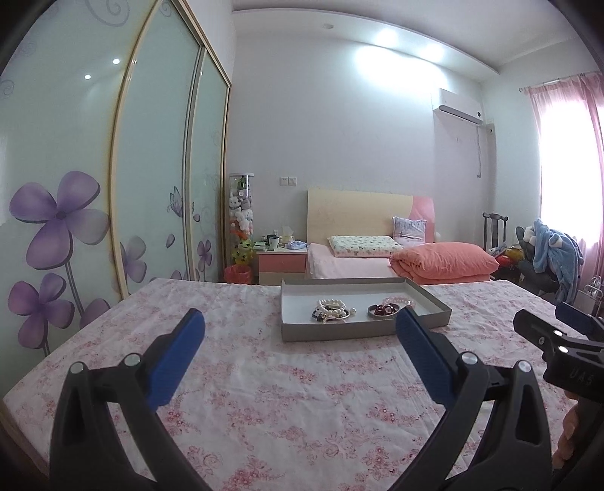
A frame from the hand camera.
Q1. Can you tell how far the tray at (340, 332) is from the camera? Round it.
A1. 35 cm from the camera.

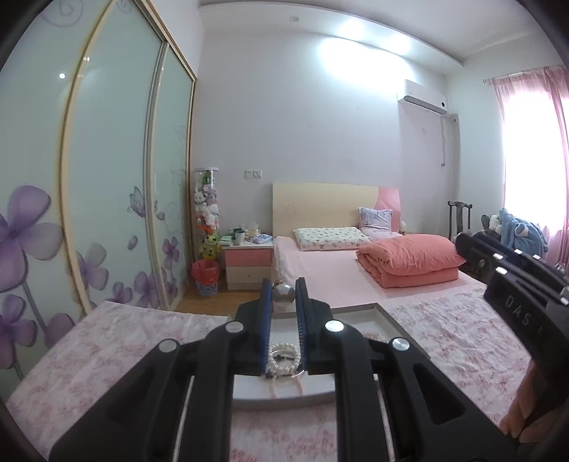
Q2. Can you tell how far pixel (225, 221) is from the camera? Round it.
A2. 225 cm from the camera.

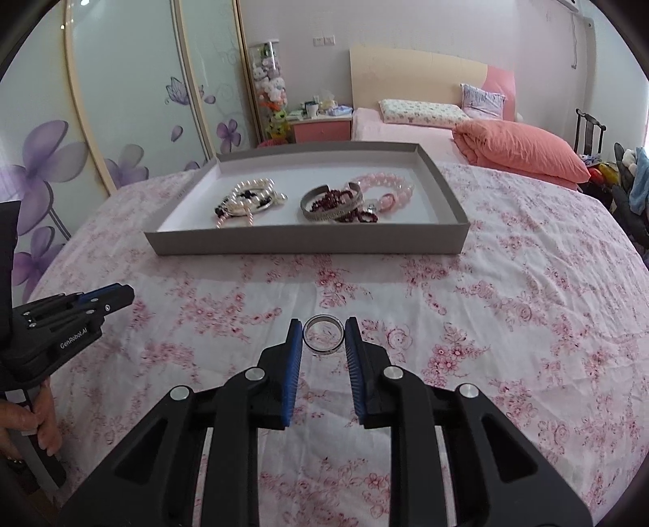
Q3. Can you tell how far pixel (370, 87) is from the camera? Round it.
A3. 162 cm from the camera.

